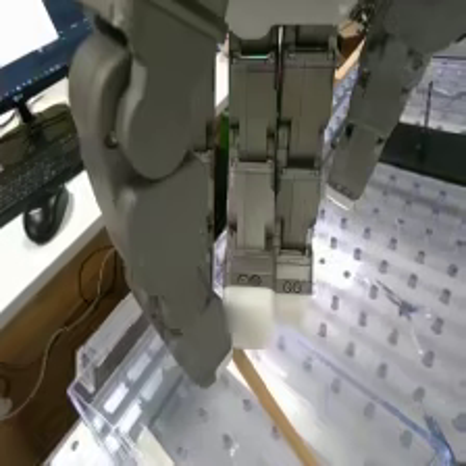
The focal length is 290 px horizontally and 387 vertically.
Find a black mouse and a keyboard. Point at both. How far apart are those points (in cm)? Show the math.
Black mouse: at (42, 219), depth ~ 49.1 cm
Keyboard: at (55, 163), depth ~ 61.8 cm
Difference in the image plane ~ 11.4 cm
Depth difference = 61.8 - 49.1 = 12.7 cm
Distance = sqrt(difference in the image plane**2 + depth difference**2) = sqrt(11.4**2 + 12.7**2) = 17.1 cm
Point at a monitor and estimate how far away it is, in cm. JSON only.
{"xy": [40, 40], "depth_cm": 68.3}
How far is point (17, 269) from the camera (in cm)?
46.6
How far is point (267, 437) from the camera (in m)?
0.207
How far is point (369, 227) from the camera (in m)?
0.299
